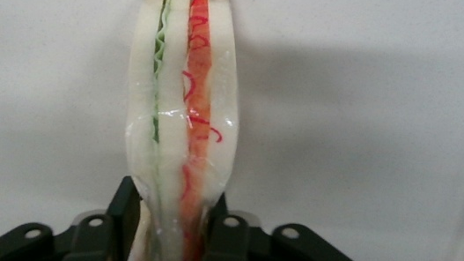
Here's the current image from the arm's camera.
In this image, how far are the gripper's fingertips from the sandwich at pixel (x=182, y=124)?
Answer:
4.3 centimetres from the fingertips.
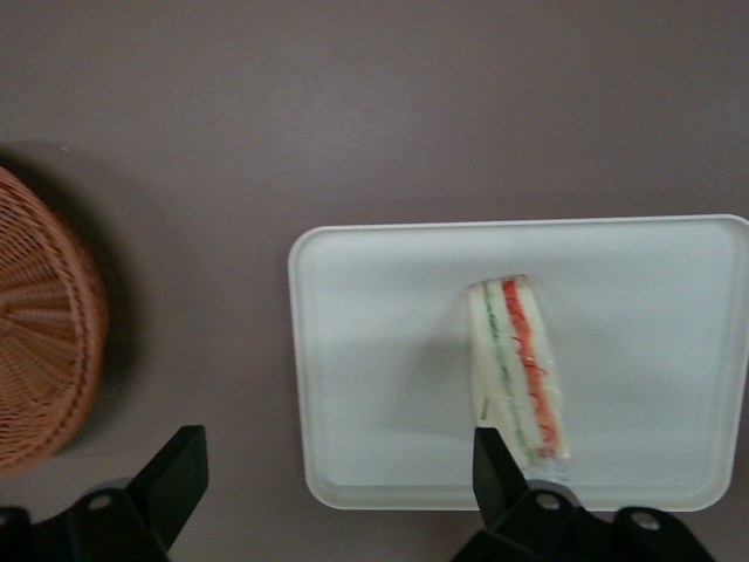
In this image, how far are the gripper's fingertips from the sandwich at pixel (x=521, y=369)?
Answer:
20.7 centimetres from the fingertips.
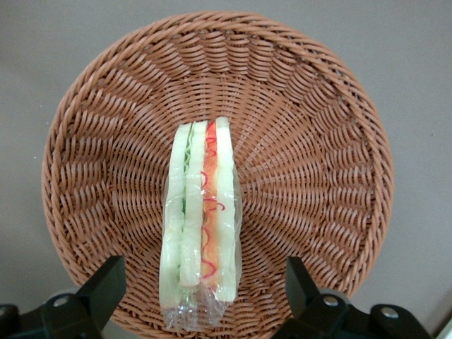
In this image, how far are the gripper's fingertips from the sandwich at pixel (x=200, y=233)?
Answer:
2.2 centimetres from the fingertips.
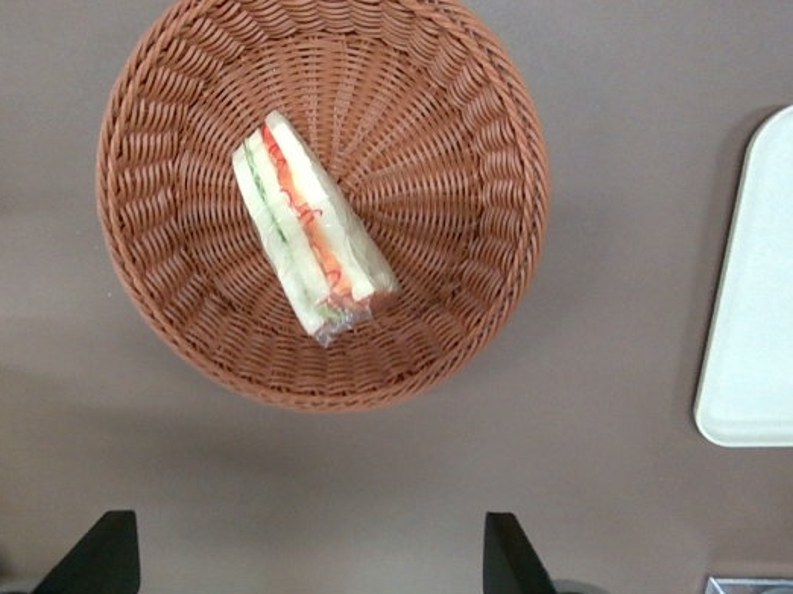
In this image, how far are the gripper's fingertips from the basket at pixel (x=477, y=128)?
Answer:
31.0 centimetres from the fingertips.
